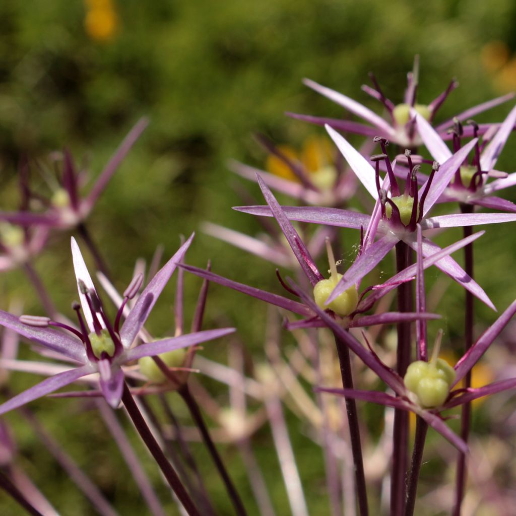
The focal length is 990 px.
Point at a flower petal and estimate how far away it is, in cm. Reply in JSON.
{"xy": [252, 292], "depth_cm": 9.5}
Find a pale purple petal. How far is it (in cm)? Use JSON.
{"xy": [313, 215], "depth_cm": 10.5}
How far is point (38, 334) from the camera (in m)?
0.105
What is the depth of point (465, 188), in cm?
12.1
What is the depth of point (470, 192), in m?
0.121
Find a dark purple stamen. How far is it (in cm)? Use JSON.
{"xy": [84, 331], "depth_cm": 10.7}
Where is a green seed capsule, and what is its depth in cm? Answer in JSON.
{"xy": [430, 381], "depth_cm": 10.0}
